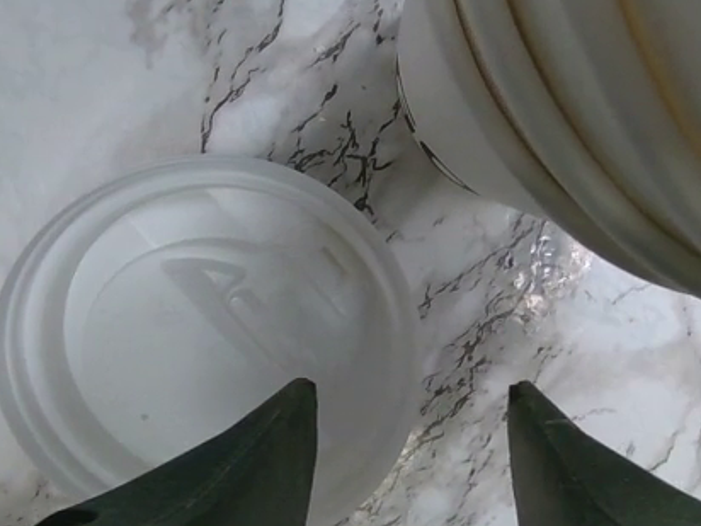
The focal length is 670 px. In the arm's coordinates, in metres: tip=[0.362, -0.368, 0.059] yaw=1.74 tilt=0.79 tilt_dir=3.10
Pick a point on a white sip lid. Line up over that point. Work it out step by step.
White sip lid: pixel (203, 281)
Spot straight below the gripper: (401, 383)
Gap right in the image: about -0.045 m
Gap up in the image: about 0.026 m
Image right, in the arm's axes = (cos(yaw), sin(yaw)) = (cos(1.74), sin(1.74)) = (-0.168, 0.986)
Image up, in the arm's axes = (-sin(yaw), cos(yaw)) = (-0.986, -0.168)
Move = gap right * image right + gap up * image up = -0.045 * (-0.168, 0.986) + 0.026 * (-0.986, -0.168) = (-0.018, -0.049) m
Target = tip + move = (0.362, -0.368) + (-0.018, -0.049) = (0.344, -0.417) m
Distance to move = sqrt((-0.018)^2 + (-0.049)^2) = 0.052 m
Lined up to begin with (within 0.02 m)? 0.052 >= 0.02, so no
